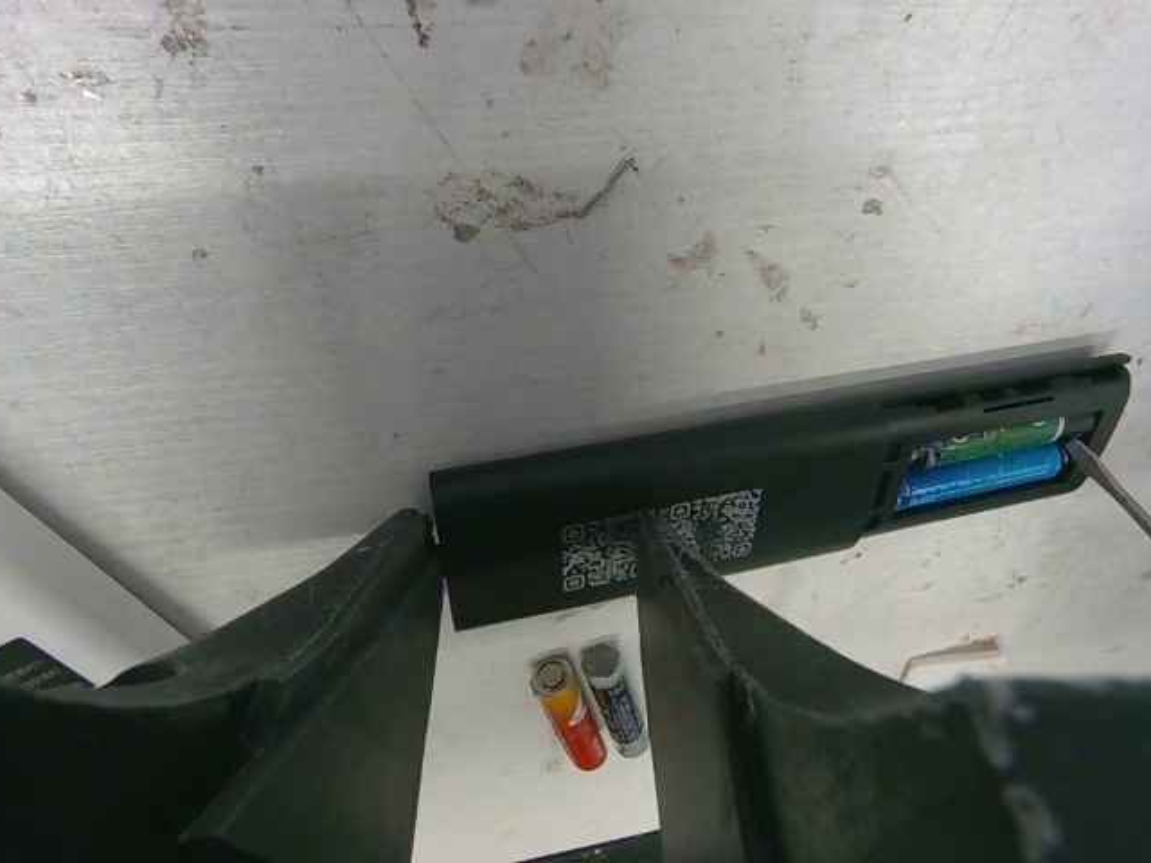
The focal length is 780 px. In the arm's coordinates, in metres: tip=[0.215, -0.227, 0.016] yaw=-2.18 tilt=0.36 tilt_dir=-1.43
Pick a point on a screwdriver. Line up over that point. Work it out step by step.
Screwdriver: at (1083, 453)
Going straight down, the gripper lands at: (535, 529)
Gap right in the picture ≈ 0.125 m
Gap up in the picture ≈ -0.003 m
Picture right, in the arm's axes = (cos(yaw), sin(yaw)) = (cos(-2.18), sin(-2.18)) = (-0.572, -0.820)
Picture up, in the arm's axes = (-sin(yaw), cos(yaw)) = (0.820, -0.572)
Move = gap right × picture right + gap up × picture up = 0.125 × (-0.572, -0.820) + (-0.003) × (0.820, -0.572) = (-0.074, -0.101) m
Target = tip + move = (0.215, -0.227) + (-0.074, -0.101) = (0.141, -0.328) m
Distance to move = √((-0.074)² + (-0.101)²) = 0.125 m
Lined up before moving (within 0.02 m)? 0.125 ≥ 0.02, so no
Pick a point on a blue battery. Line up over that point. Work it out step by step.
Blue battery: at (955, 480)
Going straight down, the gripper lands at: (535, 529)
Gap right in the picture ≈ 0.094 m
Gap up in the picture ≈ -0.006 m (as if seen from straight overhead; perspective puts the point's pixel above the landing spot)
Picture right, in the arm's axes = (cos(yaw), sin(yaw)) = (cos(-2.18), sin(-2.18)) = (-0.572, -0.820)
Picture up, in the arm's axes = (-sin(yaw), cos(yaw)) = (0.820, -0.572)
Move = gap right × picture right + gap up × picture up = 0.094 × (-0.572, -0.820) + (-0.006) × (0.820, -0.572) = (-0.059, -0.074) m
Target = tip + move = (0.215, -0.227) + (-0.059, -0.074) = (0.156, -0.301) m
Distance to move = √((-0.059)² + (-0.074)²) = 0.095 m
Lined up before moving (within 0.02 m)? 0.095 ≥ 0.02, so no
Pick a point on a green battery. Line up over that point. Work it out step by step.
Green battery: at (993, 441)
Going straight down, the gripper lands at: (535, 529)
Gap right in the picture ≈ 0.102 m
Gap up in the picture ≈ 0.003 m
Picture right, in the arm's axes = (cos(yaw), sin(yaw)) = (cos(-2.18), sin(-2.18)) = (-0.572, -0.820)
Picture up, in the arm's axes = (-sin(yaw), cos(yaw)) = (0.820, -0.572)
Move = gap right × picture right + gap up × picture up = 0.102 × (-0.572, -0.820) + 0.003 × (0.820, -0.572) = (-0.056, -0.085) m
Target = tip + move = (0.215, -0.227) + (-0.056, -0.085) = (0.159, -0.312) m
Distance to move = √((-0.056)² + (-0.085)²) = 0.102 m
Lined up before moving (within 0.02 m)? 0.102 ≥ 0.02, so no
